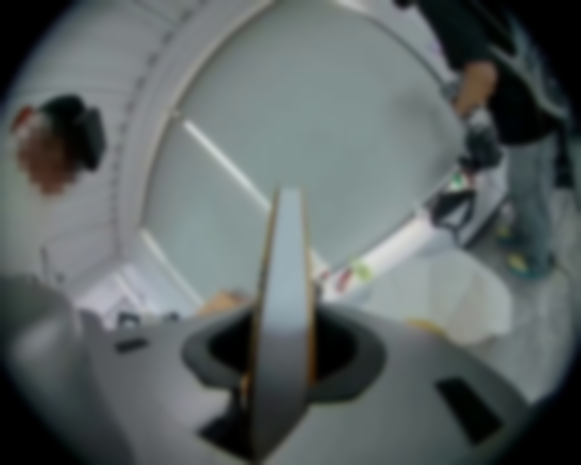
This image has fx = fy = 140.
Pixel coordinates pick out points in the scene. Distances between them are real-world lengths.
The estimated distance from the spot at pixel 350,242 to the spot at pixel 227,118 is one hundred twelve centimetres.
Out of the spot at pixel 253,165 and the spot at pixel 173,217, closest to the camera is the spot at pixel 253,165.
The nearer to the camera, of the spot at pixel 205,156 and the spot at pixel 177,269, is the spot at pixel 205,156.
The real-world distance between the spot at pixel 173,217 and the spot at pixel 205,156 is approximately seventy-one centimetres.
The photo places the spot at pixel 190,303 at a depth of one hundred forty-four centimetres.
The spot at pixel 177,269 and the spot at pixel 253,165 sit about one hundred sixty-six centimetres from each other.
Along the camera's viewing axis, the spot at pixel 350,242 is eighty-five centimetres out.
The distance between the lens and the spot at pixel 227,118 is sixty-seven centimetres.
